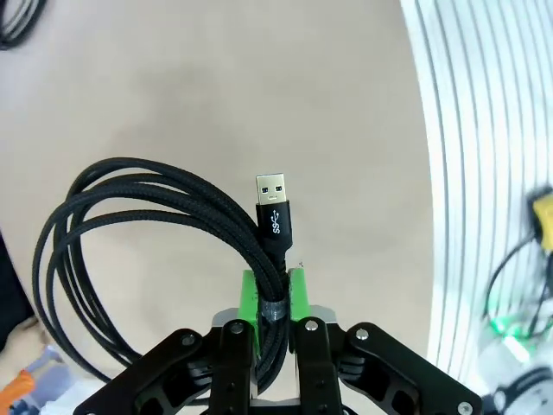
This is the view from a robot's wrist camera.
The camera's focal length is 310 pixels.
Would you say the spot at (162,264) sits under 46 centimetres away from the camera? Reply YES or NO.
YES.
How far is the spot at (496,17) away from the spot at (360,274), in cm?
Best guess: 43.2 centimetres.
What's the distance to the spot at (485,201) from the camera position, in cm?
Roughly 40.9 centimetres.
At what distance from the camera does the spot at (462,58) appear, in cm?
I'd estimate 35.1 centimetres.
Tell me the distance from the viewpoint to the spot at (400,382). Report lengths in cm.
8.3 centimetres or so.
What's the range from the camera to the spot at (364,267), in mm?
I'd estimate 306 millimetres.
